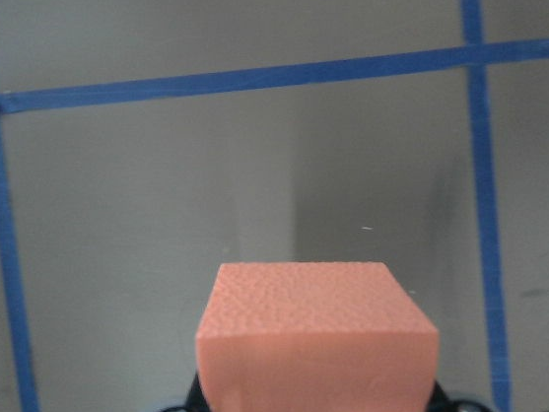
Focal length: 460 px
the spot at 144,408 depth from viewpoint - 23.8 cm
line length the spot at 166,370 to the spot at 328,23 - 19.3 cm
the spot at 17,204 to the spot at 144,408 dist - 12.4 cm
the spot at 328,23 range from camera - 22.2 cm
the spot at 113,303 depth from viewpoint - 23.5 cm
